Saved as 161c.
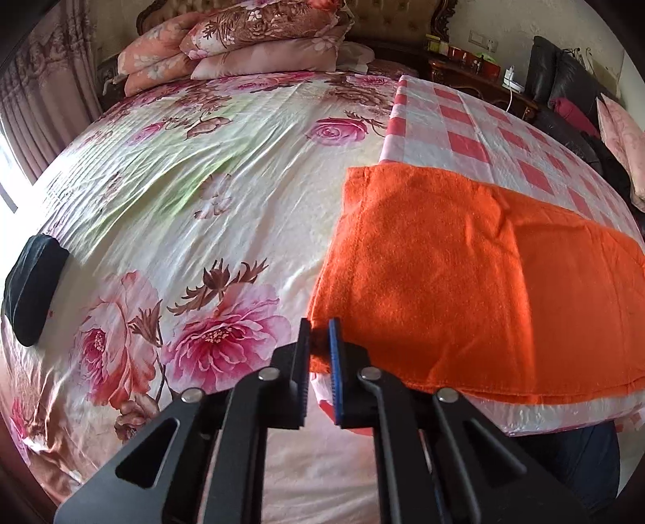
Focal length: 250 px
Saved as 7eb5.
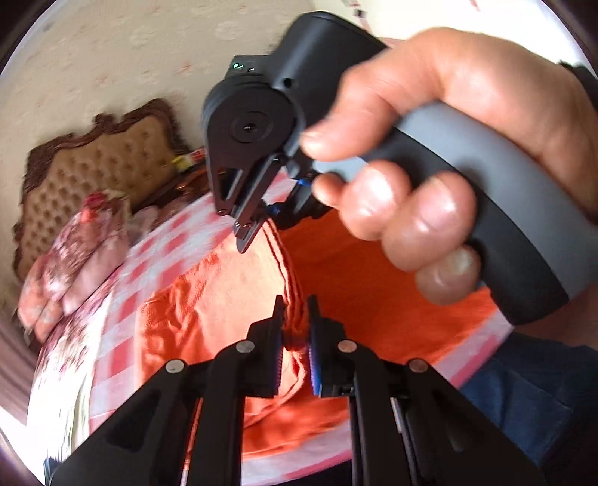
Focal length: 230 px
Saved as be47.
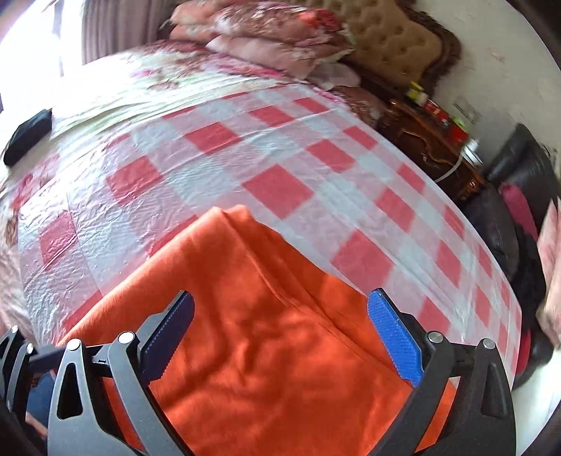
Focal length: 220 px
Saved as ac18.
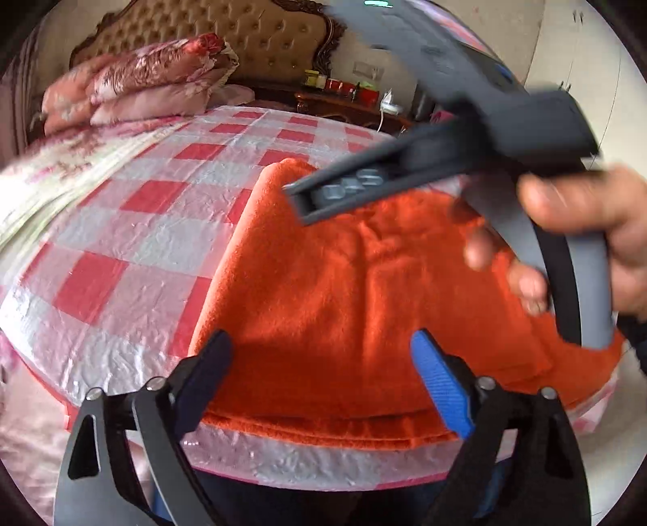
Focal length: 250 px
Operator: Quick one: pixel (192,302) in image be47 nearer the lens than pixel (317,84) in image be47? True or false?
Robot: true
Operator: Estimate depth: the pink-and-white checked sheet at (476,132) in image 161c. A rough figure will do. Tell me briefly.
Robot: The camera is 0.27 meters from the pink-and-white checked sheet at (476,132) in image 161c.
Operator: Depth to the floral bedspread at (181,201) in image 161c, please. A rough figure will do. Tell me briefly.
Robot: Close to 0.36 meters.
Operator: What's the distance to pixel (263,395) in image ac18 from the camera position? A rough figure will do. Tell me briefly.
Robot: I'd estimate 0.10 meters.
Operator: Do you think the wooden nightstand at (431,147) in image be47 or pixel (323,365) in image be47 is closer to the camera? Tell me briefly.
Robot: Pixel (323,365) in image be47 is the nearer one.
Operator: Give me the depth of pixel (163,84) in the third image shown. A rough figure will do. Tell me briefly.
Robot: Estimated at 0.53 meters.
